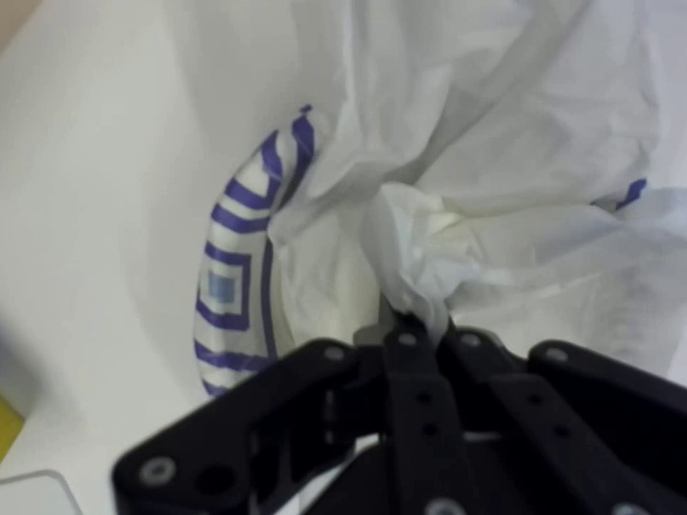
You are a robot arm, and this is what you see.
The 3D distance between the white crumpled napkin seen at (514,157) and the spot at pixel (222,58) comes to 93 millimetres.
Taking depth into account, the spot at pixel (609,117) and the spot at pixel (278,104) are 101 millimetres apart.
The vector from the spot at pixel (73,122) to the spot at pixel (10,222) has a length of 42 millimetres.
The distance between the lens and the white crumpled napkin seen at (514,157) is 159 millimetres.
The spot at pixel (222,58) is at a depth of 160 millimetres.
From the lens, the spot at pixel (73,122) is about 162 millimetres away.
